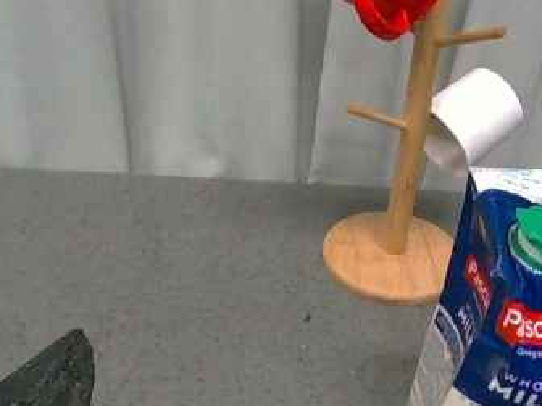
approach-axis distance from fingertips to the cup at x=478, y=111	41.3 cm.
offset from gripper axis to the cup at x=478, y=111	Right 13.6 cm and down 10.1 cm.
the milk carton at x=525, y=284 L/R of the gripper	Right.
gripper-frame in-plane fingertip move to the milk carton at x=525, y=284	Right 9.3 cm and down 9.5 cm.
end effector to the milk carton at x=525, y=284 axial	16.1 cm.
